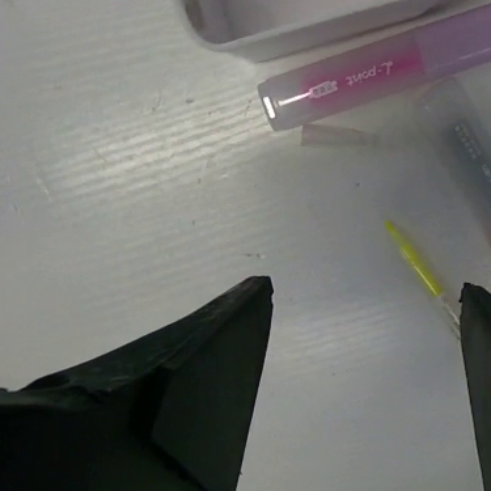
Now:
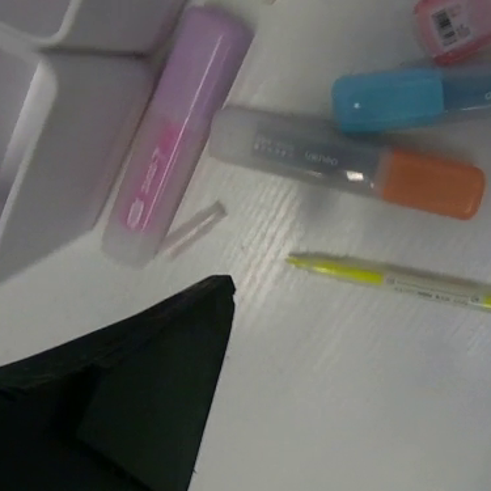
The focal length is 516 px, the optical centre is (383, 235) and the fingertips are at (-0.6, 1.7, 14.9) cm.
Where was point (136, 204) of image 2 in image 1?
[330, 84]
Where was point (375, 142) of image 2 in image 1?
out of view
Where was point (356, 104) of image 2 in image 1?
out of view
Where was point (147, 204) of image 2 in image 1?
[338, 92]
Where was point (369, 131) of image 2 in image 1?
out of view
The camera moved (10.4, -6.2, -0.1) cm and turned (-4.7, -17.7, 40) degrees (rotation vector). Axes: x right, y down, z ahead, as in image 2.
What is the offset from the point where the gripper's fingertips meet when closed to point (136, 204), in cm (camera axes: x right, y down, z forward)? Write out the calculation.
Match in image 1: (330, 84)
Lens distortion: small
Without the rotation = (330, 84) rotated by (4.7, 17.7, -40) degrees = (378, 60)
Disparity in x = 378 - 136 = 242 px
Pixels from centre = 378 - 383 = -5 px
Depth = (focal length · move right - pixels from centre · move ahead) / disparity = (516 · 10.4 - (-5) · (-0.1)) / 242 = (5366.4 - 0.5) / 242 = 5365.9 / 242 = 22.2 cm
Right of the camera = (x - centre x) · depth / focal length = (136 - 383) · 22.2 / 516 = -10.6 cm
Down from the camera = (y - centre y) · depth / focal length = (204 - 235) · 22.2 / 516 = -1.3 cm
Offset = (right, down, depth) - fingertips = (-10.6, -1.3, 22.2) - (-0.6, 1.7, 14.9) = (-10.0, -3.0, 7.3) cm
Between the fingers? no
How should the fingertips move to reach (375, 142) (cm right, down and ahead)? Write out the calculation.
Match in image 1: out of view, so can't triangulate
Depth by eye ≈ 22.0 cm
Right of the camera = (x - centre x) · depth / focal length = (375 - 383) · 22.0 / 516 = -0.3 cm
Down from the camera = (y - centre y) · depth / focal length = (142 - 235) · 22.0 / 516 = -4.0 cm
Offset = (right, down, depth) - fingertips = (-0.3, -4.0, 22.0) - (-0.6, 1.7, 14.9) = (0.3, -5.7, 7.1) cm
Between the fingers? no
